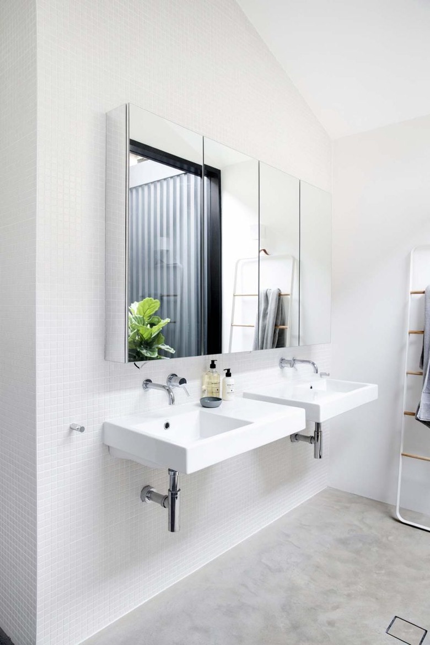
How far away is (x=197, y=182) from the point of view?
2.15 m

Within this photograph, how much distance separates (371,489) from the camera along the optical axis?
3180 mm

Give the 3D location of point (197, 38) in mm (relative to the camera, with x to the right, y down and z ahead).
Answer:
(-91, -1445, 2266)

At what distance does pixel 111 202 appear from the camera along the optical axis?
1866mm

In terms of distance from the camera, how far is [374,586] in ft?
7.23

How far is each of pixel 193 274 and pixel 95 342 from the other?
0.57 meters

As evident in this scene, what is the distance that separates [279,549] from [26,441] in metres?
1.58

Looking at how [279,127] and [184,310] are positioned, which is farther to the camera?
[279,127]

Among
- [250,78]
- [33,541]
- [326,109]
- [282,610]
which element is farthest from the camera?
[326,109]

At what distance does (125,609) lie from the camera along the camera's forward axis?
1968 mm

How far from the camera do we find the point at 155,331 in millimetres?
1938

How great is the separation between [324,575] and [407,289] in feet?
6.06

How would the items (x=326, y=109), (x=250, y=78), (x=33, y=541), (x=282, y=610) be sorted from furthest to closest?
(x=326, y=109), (x=250, y=78), (x=282, y=610), (x=33, y=541)

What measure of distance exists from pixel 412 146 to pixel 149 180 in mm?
1984

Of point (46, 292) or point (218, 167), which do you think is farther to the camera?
point (218, 167)

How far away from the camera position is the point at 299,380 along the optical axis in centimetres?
307

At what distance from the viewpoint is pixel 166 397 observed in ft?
7.08

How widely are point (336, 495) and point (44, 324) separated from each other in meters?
2.52

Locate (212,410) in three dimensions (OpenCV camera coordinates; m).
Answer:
(-0.01, 0.42, 2.12)

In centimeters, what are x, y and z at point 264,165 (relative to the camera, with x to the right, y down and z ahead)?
(29, -91, 258)

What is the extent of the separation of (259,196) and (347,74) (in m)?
1.00

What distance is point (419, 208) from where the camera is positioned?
2957 millimetres

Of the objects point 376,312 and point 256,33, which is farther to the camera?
point 376,312
